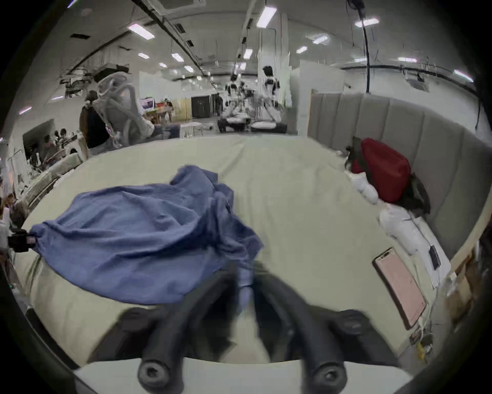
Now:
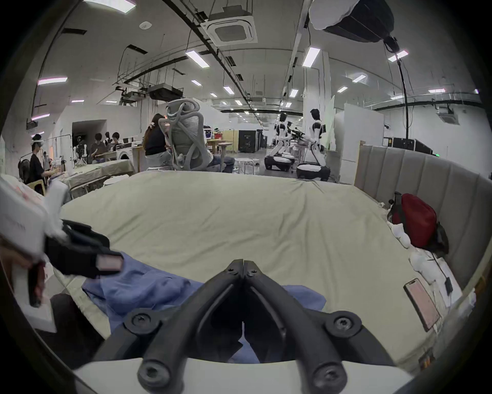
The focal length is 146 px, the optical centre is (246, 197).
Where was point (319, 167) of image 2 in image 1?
[274, 123]
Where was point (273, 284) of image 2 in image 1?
on the gripper
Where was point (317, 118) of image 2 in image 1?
[270, 74]
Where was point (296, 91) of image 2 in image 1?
[250, 52]
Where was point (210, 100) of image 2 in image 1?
[160, 71]
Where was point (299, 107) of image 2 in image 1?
[255, 68]
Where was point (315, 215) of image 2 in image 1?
[246, 169]
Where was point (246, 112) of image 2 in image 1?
[198, 78]
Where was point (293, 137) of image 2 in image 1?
[245, 96]
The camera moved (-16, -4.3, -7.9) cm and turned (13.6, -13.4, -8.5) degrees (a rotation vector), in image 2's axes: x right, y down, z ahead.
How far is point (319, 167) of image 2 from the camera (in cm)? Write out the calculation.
Same point in image 1: (274, 123)
Lens distortion: too large to triangulate
Depth: about 268.1 cm
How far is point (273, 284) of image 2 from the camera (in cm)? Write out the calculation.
Same point in image 1: it moves with the camera, so can't triangulate
Depth: about 7.1 cm
